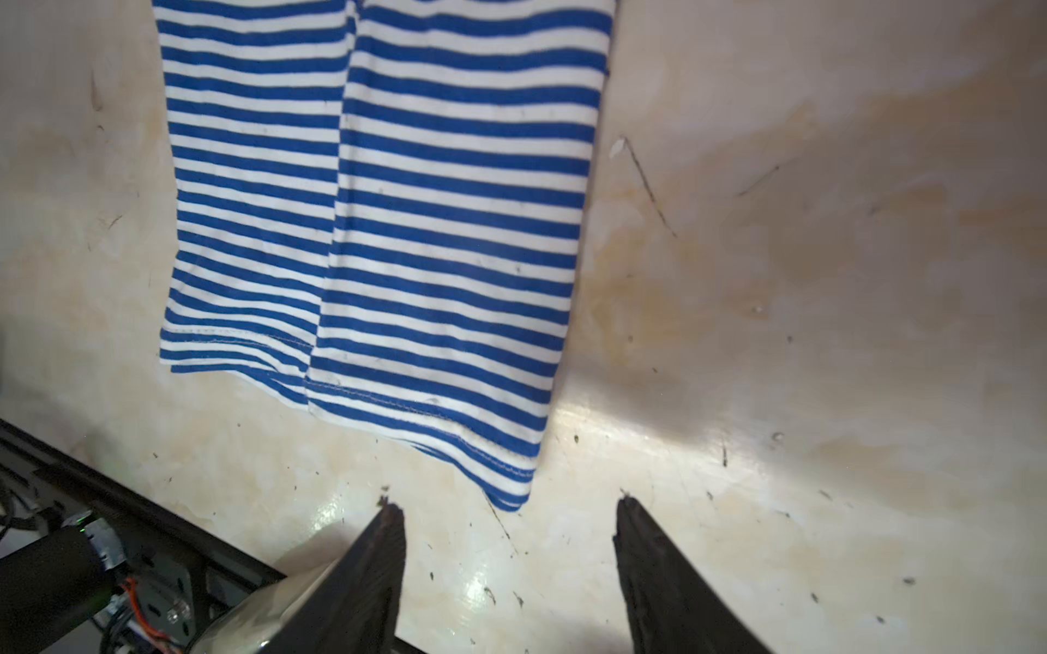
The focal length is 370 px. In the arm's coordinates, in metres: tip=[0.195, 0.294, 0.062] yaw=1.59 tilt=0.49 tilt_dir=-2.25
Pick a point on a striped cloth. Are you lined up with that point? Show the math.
Striped cloth: pixel (383, 132)
Where the gripper would land: (567, 433)
Gap right in the picture ≈ -0.069 m
Gap up in the picture ≈ 0.107 m
Picture right, in the arm's axes = (cos(yaw), sin(yaw)) = (cos(1.59), sin(1.59)) = (-0.019, 1.000)
Picture up, in the arm's axes = (-sin(yaw), cos(yaw)) = (-1.000, -0.019)
Move = gap right * picture right + gap up * picture up = -0.069 * (-0.019, 1.000) + 0.107 * (-1.000, -0.019) = (-0.106, -0.071) m
Target = tip + move = (0.195, 0.294) + (-0.106, -0.071) = (0.089, 0.223) m
Distance to move = sqrt((-0.106)^2 + (-0.071)^2) = 0.128 m
Lined up (within 0.02 m)? 0.128 >= 0.02, so no
